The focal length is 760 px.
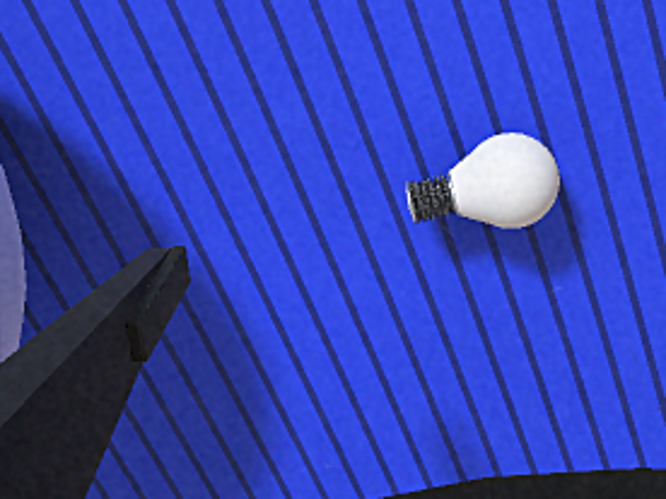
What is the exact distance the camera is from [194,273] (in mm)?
227

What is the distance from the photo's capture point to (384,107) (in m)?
0.20

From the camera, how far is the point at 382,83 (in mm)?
195

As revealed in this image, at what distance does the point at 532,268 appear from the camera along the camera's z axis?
0.21 m

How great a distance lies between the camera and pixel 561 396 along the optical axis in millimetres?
232

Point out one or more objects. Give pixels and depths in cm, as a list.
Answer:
- bulb [491, 184]: 18.1 cm

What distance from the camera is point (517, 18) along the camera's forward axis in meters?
0.18

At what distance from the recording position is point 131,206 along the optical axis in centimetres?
22.0

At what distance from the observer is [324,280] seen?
0.22 meters

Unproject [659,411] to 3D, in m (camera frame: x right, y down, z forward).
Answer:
(0.103, 0.050, 0.231)
